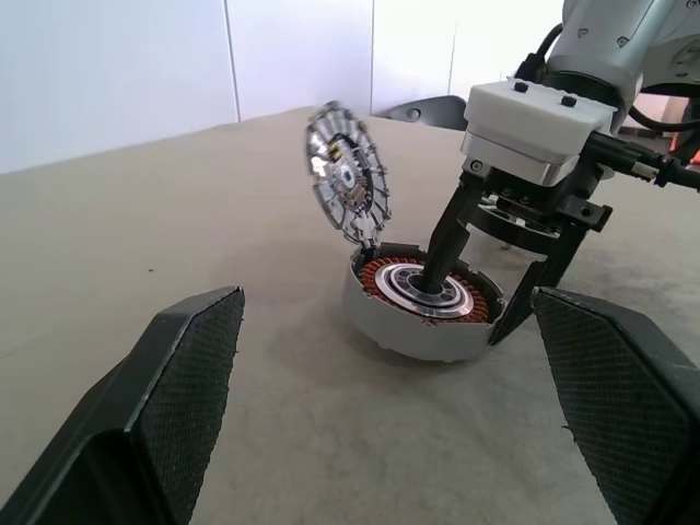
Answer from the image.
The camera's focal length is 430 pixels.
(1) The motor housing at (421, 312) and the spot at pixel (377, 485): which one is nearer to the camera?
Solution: the spot at pixel (377, 485)
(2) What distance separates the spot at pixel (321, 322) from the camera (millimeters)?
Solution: 263mm
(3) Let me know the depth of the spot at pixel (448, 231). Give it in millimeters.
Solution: 225mm
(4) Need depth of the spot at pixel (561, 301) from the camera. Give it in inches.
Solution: 3.6in
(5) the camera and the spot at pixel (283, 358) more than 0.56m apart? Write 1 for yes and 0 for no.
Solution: 0
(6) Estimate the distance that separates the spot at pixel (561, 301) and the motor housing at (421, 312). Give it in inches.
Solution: 5.4in
